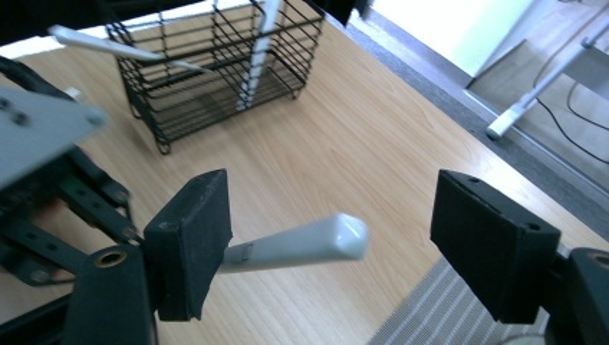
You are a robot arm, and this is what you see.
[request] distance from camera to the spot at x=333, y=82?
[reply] 0.476 meters.
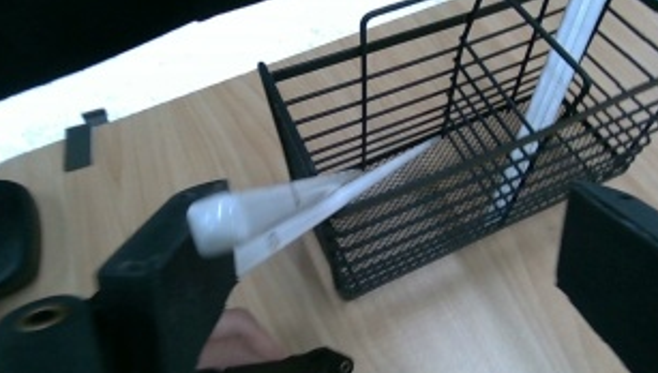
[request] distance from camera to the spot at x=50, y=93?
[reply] 1.348 meters.
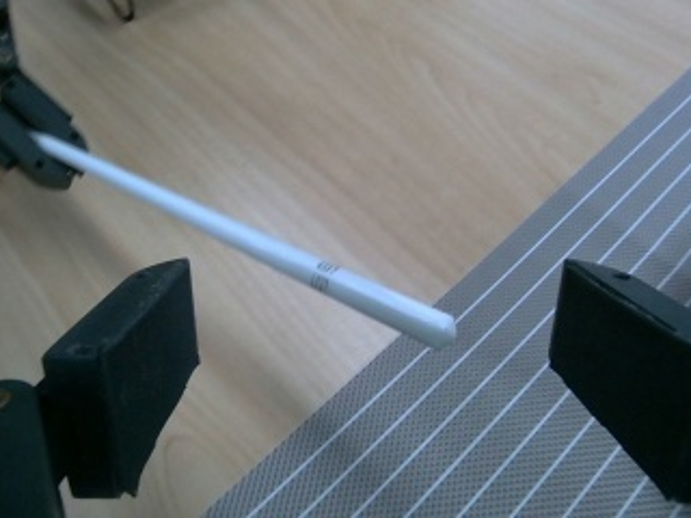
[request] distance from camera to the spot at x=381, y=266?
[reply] 0.220 meters.
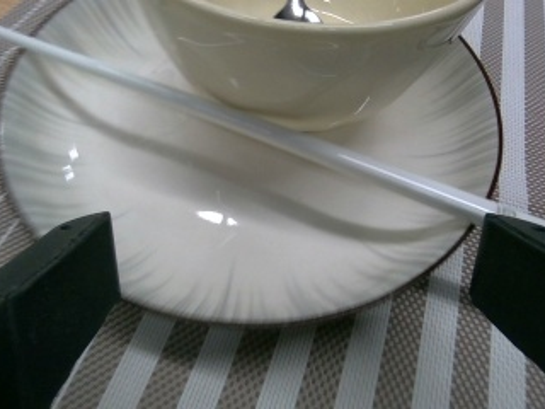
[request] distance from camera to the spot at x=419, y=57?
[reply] 0.104 meters.
